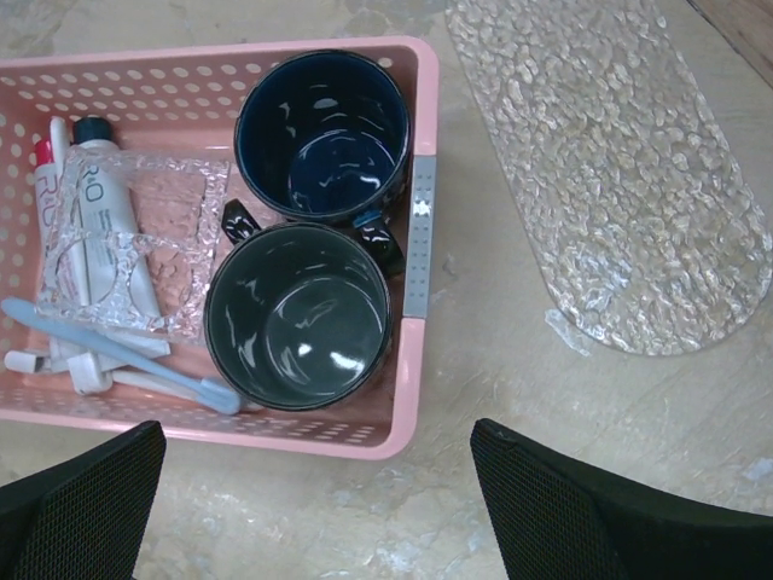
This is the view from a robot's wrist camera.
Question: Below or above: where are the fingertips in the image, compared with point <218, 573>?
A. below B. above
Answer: B

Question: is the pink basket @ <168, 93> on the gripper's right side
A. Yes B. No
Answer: B

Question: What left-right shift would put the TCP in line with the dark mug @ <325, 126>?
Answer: 0.2 inches to the right

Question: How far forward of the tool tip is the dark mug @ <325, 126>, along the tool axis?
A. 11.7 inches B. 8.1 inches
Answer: B

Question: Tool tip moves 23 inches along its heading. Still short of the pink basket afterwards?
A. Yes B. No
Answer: B

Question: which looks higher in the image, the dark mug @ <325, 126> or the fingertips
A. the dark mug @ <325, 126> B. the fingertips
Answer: A

